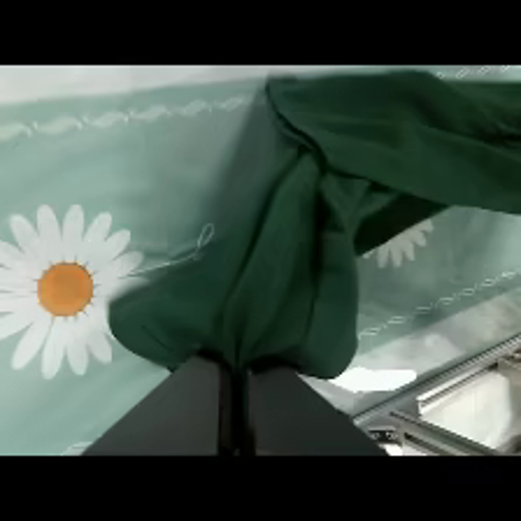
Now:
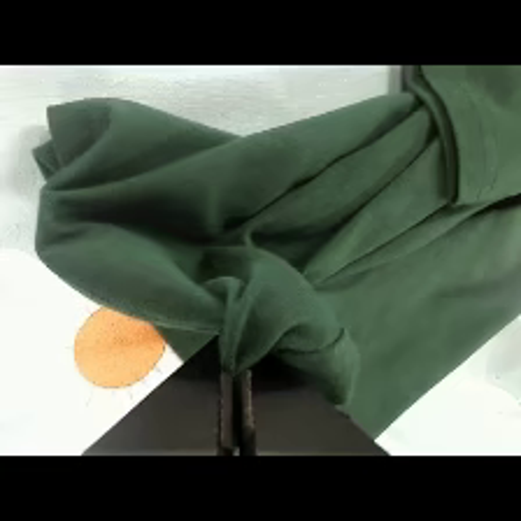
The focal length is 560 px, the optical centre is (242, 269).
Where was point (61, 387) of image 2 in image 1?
[32, 317]
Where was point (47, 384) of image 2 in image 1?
[24, 316]
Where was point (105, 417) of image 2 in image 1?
[62, 335]
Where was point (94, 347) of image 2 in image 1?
[47, 293]
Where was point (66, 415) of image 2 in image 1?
[38, 334]
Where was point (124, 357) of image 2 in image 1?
[66, 298]
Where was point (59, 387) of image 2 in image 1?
[31, 317]
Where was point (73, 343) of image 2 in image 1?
[34, 291]
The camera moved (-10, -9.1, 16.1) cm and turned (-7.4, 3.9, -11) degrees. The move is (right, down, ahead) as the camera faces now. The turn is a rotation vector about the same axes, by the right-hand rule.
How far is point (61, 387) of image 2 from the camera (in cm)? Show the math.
Same point in image 1: (32, 317)
Lens distortion: small
Without the rotation = (32, 317) rotated by (7.4, -3.9, 11) degrees = (-11, 199)
Disparity in y = 199 - 387 = -188 px
Pixels from centre = 199 - 269 = -70 px
Depth = (focal length * move down - pixels from centre * move ahead) / disparity = (560 * (-9.1) - (-70) * 16.1) / (-188) = (-5096 - (-1127)) / (-188) = -3969 / (-188) = 21.1 cm
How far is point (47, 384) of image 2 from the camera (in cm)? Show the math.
Same point in image 1: (24, 316)
Lens distortion: small
Without the rotation = (24, 316) rotated by (7.4, -3.9, 11) degrees = (-20, 197)
Disparity in y = 197 - 384 = -187 px
Pixels from centre = 197 - 269 = -72 px
Depth = (focal length * move down - pixels from centre * move ahead) / disparity = (560 * (-9.1) - (-72) * 16.1) / (-187) = (-5096 - (-1159.2)) / (-187) = -3936.8 / (-187) = 21.1 cm
